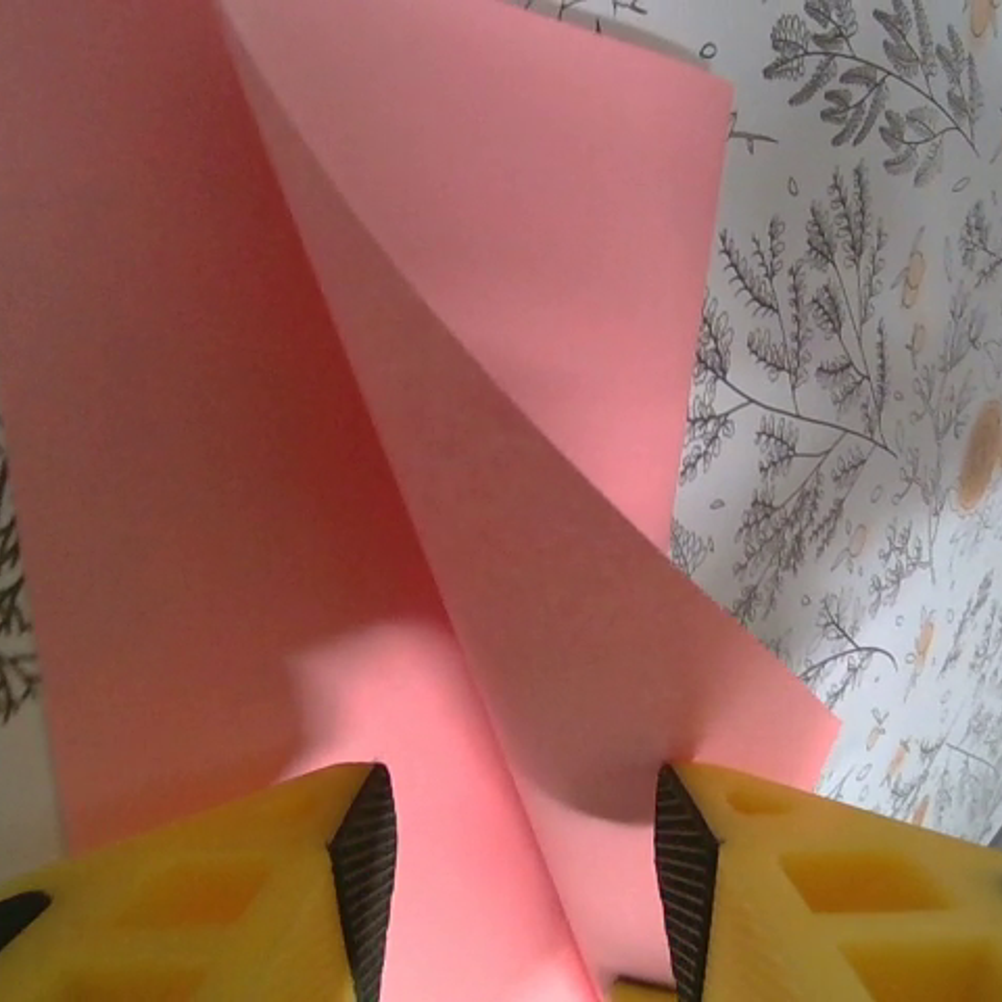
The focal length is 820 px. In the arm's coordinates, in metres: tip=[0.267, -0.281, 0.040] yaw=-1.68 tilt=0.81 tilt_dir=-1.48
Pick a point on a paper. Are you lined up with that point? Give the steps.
Paper: at (274, 637)
Spot straight below the gripper: (394, 719)
Offset right in the image ≈ -0.016 m
Offset up in the image ≈ 0.018 m
Image right, in the arm's axes = (cos(yaw), sin(yaw)) = (cos(-1.68), sin(-1.68)) = (-0.109, -0.994)
Image up, in the arm's axes = (-sin(yaw), cos(yaw)) = (0.994, -0.109)
Move = offset right × image right + offset up × image up = -0.016 × (-0.109, -0.994) + 0.018 × (0.994, -0.109) = (0.020, 0.014) m
Goal = tip + move = (0.267, -0.281) + (0.020, 0.014) = (0.287, -0.267) m
Length of the move = √(0.020² + 0.014²) = 0.024 m
Lined up (within 0.02 m)? 0.024 ≥ 0.02, so no
